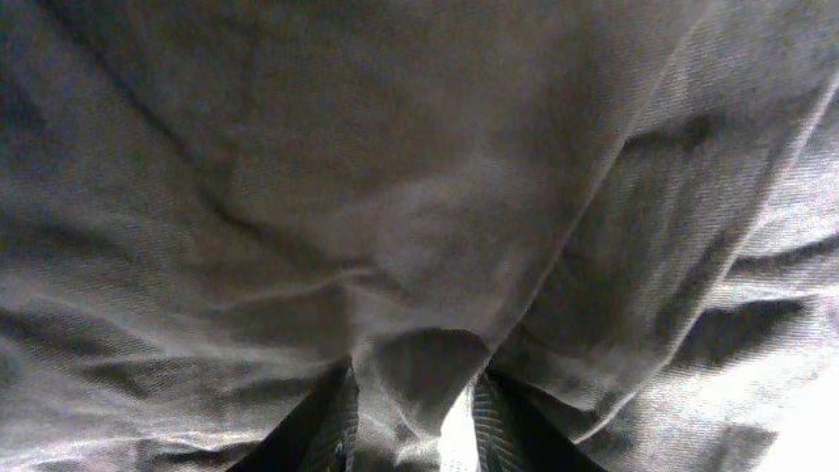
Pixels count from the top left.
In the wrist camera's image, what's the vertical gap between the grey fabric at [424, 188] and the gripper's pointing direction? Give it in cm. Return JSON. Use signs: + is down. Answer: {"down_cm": -4.5}
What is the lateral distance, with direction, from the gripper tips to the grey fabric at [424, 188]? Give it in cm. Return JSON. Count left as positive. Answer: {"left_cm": -0.2}
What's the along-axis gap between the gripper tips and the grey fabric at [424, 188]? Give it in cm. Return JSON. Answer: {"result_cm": 0.7}
